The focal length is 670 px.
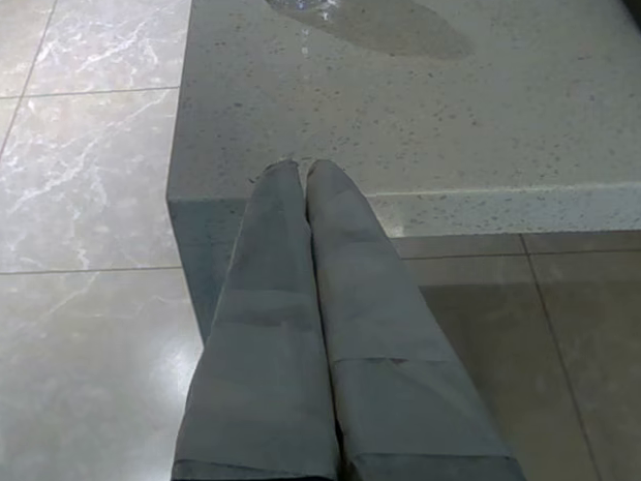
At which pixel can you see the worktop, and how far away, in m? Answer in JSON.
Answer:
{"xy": [514, 119], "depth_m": 0.418}

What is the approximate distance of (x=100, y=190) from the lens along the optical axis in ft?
5.014

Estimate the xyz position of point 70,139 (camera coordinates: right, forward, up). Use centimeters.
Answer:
(-64.0, 164.5, 26.0)

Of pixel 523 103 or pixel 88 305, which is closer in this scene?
pixel 523 103

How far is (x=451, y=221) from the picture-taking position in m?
0.395

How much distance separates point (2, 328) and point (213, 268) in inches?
41.54

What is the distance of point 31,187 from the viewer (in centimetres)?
153.9

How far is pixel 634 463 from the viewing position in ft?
3.791

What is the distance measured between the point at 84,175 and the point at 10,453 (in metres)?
0.686

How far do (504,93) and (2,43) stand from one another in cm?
190.7

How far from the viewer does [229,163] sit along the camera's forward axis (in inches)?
15.50

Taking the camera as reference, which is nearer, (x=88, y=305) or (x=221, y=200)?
(x=221, y=200)

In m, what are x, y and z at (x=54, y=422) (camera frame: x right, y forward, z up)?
(-0.482, 1.172, -0.329)

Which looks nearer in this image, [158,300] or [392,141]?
[392,141]

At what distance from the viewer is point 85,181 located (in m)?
1.549

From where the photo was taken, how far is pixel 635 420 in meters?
1.202

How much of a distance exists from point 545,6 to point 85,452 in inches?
39.95

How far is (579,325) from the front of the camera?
1314 millimetres
